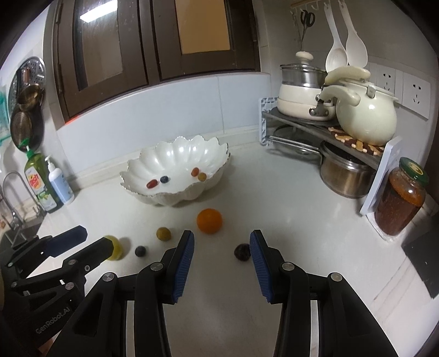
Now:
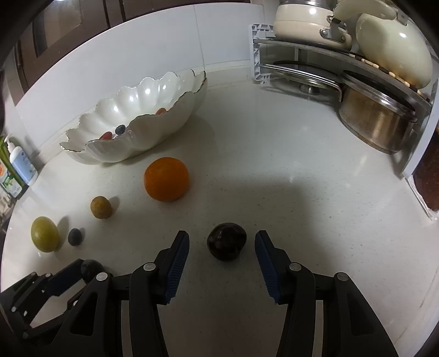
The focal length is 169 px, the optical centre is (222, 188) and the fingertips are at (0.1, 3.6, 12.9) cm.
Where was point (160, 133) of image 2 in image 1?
[202, 190]
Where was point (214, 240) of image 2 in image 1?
[233, 257]
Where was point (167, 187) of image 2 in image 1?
[212, 226]
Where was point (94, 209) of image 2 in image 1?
[161, 235]
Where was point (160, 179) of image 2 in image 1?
[208, 221]
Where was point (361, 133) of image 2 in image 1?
[333, 187]
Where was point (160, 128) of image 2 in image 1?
[203, 187]
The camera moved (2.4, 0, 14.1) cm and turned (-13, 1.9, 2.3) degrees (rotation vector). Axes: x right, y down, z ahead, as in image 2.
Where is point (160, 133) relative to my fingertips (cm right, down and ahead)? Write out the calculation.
Same point in image 1: (202, 190)
Lens distortion: too large to triangulate
Depth ≈ 19.2 cm
Right of the camera ≈ -7.6 cm
Down from the camera ≈ -6.8 cm
From the fingertips = (right, down, depth) - fingertips = (-7.6, -6.8, 19.2) - (0.1, 3.6, 12.9) = (-7.7, -10.4, 6.3) cm
Between the fingers? no
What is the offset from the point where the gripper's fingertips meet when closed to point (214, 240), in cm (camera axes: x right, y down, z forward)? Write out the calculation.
Same point in image 1: (233, 257)
Lens distortion: too large to triangulate
Depth ≈ 11.6 cm
Right of the camera = (x - centre x) · depth / focal length = (214 - 222) · 11.6 / 169 = -0.5 cm
Down from the camera = (y - centre y) · depth / focal length = (240 - 188) · 11.6 / 169 = 3.6 cm
From the fingertips = (right, down, depth) - fingertips = (-0.5, 3.6, 11.6) - (0.1, 3.6, 12.9) = (-0.6, 0.0, -1.3) cm
Between the fingers? yes
